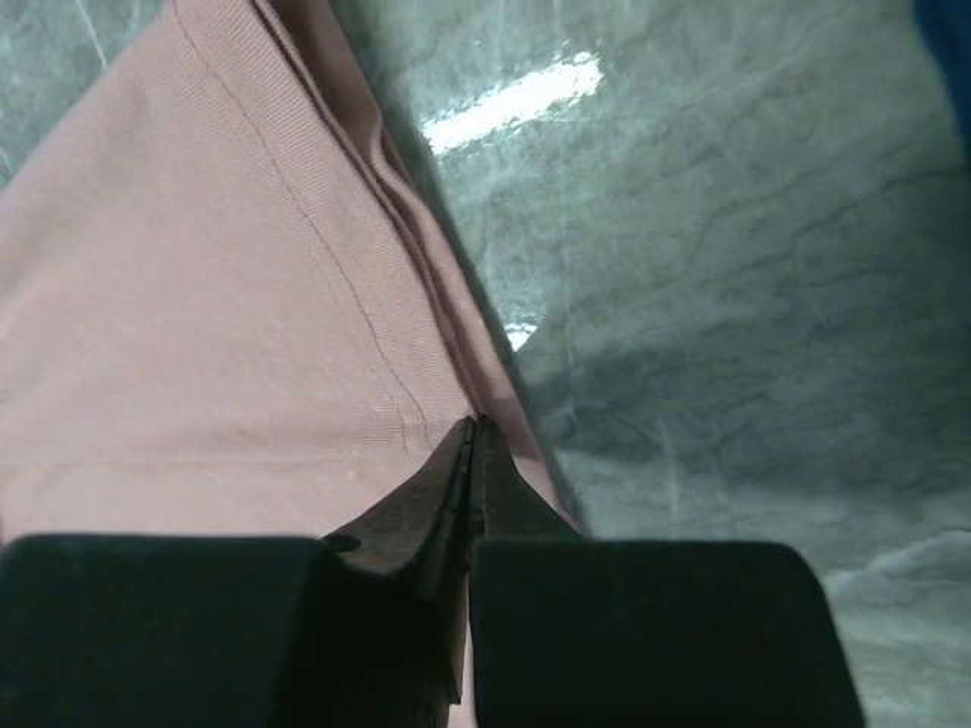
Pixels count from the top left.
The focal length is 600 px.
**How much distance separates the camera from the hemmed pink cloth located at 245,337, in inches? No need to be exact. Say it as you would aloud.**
Seven inches.

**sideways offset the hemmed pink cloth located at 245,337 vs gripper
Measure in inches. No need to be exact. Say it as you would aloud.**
Left: three inches.

